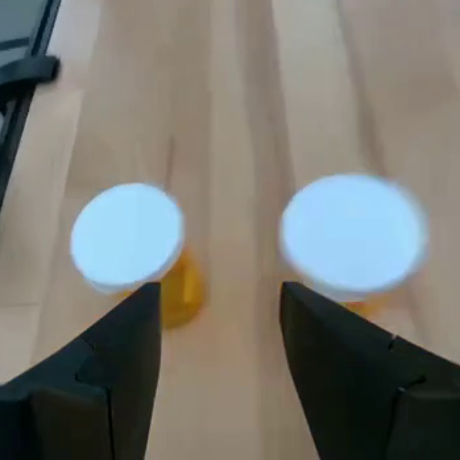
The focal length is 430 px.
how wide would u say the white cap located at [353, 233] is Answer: About 5 centimeters across.
